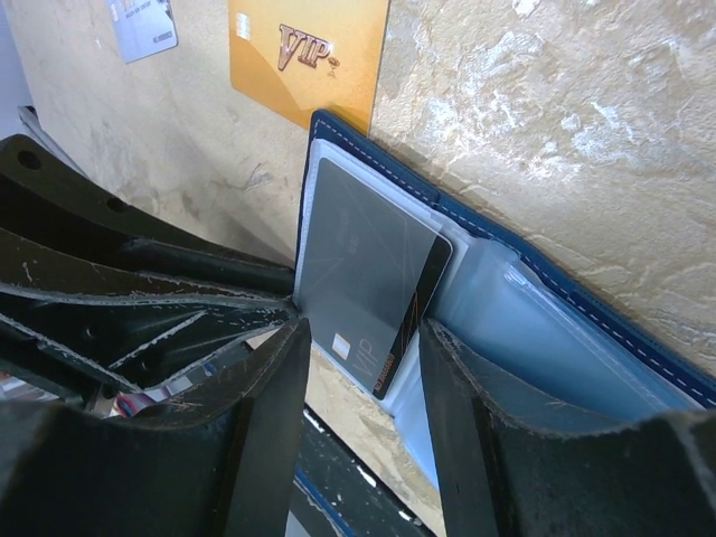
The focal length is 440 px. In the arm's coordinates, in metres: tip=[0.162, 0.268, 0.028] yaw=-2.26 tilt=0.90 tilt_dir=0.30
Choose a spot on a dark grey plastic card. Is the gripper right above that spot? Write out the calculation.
Dark grey plastic card: pixel (358, 257)
Spot straight below the gripper: (383, 317)
Offset right in the image: about -0.012 m
Offset up in the image: about 0.020 m
Image right, in the arm's axes = (cos(yaw), sin(yaw)) = (cos(-2.26), sin(-2.26)) = (-0.636, -0.772)
Image up, in the arm's axes = (-sin(yaw), cos(yaw)) = (0.772, -0.636)
Move = offset right * image right + offset up * image up = -0.012 * (-0.636, -0.772) + 0.020 * (0.772, -0.636) = (0.023, -0.003) m
Goal = tip + move = (0.162, 0.268) + (0.023, -0.003) = (0.185, 0.265) m
Distance to move = sqrt(0.023^2 + (-0.003)^2) = 0.023 m
Lined up (within 0.02 m)? 0.023 >= 0.02, so no
